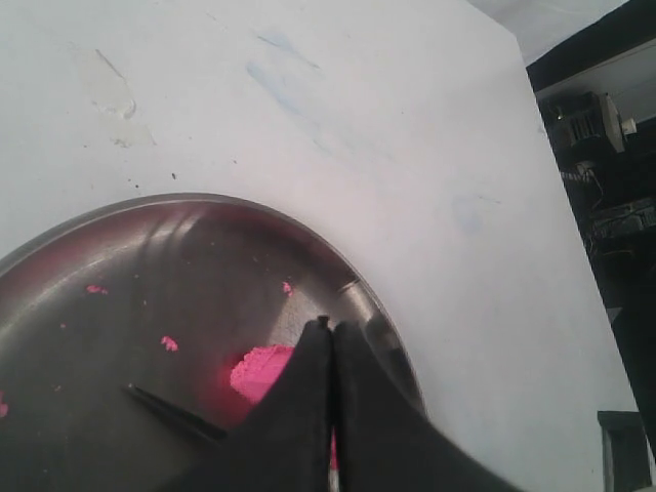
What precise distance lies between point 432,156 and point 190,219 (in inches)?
10.99

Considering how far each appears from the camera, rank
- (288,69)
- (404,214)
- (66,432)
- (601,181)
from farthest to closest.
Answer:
(601,181) > (404,214) > (288,69) > (66,432)

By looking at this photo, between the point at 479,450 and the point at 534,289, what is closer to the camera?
the point at 479,450

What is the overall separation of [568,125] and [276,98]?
9.492 ft

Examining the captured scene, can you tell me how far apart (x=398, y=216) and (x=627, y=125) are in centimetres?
327.4

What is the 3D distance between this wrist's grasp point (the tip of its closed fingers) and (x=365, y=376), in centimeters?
3.1

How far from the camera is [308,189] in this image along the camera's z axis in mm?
314

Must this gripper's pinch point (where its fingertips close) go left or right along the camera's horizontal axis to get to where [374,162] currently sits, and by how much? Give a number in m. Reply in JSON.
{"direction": "right", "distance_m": 0.034}

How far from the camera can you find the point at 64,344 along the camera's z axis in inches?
7.22

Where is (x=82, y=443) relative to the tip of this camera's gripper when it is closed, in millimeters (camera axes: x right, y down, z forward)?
(-87, 45, 59)

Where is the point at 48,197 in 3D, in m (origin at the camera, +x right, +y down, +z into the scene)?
(-0.109, -0.010, 0.199)

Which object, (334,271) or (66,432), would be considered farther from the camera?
(334,271)

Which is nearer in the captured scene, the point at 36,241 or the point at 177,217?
the point at 36,241

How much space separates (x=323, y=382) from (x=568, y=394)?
499 mm

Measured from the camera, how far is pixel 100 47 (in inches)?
9.42

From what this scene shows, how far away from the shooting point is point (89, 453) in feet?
0.588

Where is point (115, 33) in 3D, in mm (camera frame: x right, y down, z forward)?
(-103, -92, 248)

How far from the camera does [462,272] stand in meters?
0.425

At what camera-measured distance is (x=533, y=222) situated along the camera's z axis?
0.590m

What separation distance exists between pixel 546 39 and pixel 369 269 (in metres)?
0.675

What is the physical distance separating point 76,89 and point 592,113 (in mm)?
3040

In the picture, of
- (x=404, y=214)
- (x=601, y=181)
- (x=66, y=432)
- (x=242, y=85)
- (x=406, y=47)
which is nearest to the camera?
(x=66, y=432)

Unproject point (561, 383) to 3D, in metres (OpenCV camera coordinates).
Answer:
(0.229, 0.157, 0.499)

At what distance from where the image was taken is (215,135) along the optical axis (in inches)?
10.74

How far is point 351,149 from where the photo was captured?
0.362 meters

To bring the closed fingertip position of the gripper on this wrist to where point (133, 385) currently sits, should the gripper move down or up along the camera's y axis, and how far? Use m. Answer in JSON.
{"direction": "down", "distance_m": 0.031}

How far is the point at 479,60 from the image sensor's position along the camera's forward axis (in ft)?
2.067
